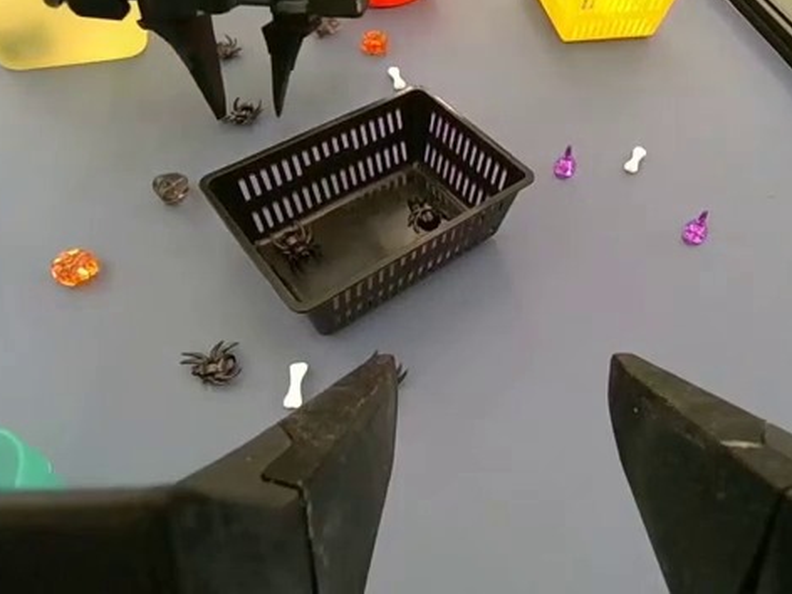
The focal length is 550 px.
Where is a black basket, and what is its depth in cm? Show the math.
Position in the image: (333, 183)
Opposite edges: (331, 123), (425, 276)
Span in the image = sqrt((425 - 331)**2 + (276 - 123)**2) = 180 px
Physical span ~ 10.9 cm
Depth = focal length * physical span / span in the image = 550 * 10.9 / 180 = 33.3 cm
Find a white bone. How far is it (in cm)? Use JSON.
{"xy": [299, 368], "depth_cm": 29.0}
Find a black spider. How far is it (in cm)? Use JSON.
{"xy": [296, 242], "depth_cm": 33.9}
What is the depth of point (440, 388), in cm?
29.1
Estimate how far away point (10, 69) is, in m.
0.437
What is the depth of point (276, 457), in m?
0.066
